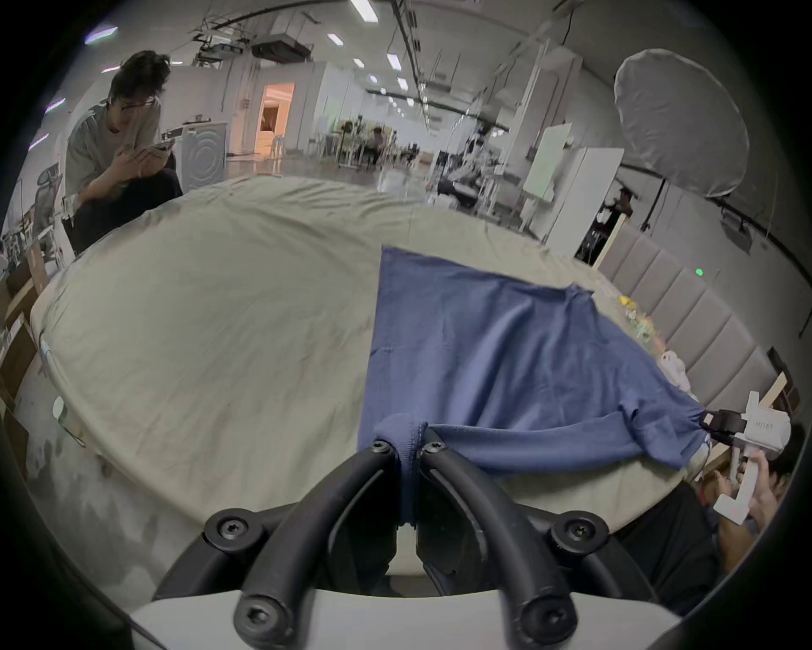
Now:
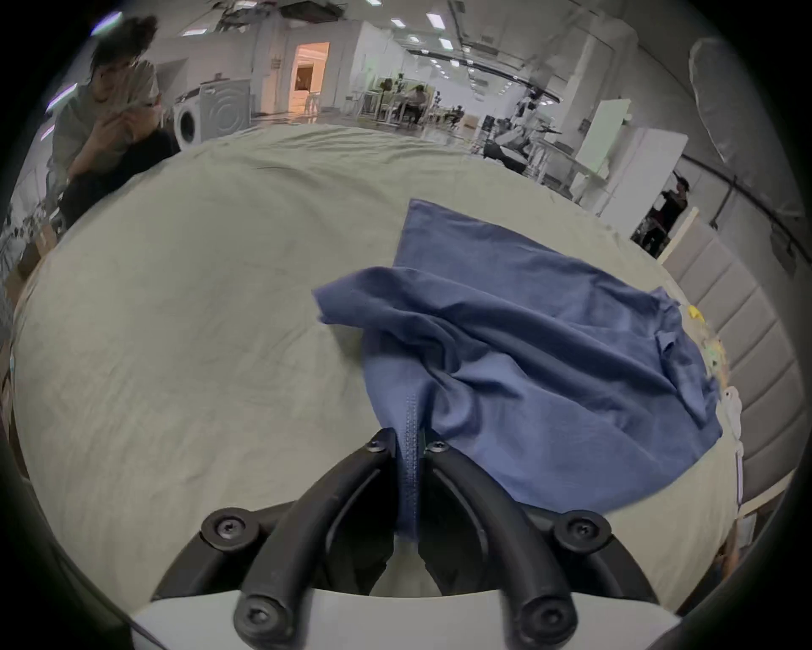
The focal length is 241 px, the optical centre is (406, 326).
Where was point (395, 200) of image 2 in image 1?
[372, 246]
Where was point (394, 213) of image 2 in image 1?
[374, 254]
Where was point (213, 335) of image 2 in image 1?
[297, 311]
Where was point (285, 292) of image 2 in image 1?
[329, 294]
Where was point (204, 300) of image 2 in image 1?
[284, 297]
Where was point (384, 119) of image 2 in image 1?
[345, 161]
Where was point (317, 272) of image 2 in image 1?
[342, 285]
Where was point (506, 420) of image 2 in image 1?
[438, 338]
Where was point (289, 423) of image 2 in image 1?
[346, 339]
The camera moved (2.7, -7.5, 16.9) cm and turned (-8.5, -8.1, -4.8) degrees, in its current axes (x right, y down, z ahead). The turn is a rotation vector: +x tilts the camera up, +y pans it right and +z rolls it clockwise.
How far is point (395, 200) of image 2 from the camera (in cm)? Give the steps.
Match in image 1: (372, 246)
Lens distortion: too large to triangulate
Estimated depth ≈ 26.1 cm
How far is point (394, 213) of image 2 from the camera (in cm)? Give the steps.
Match in image 1: (374, 254)
Lens distortion: too large to triangulate
Estimated depth ≈ 23.8 cm
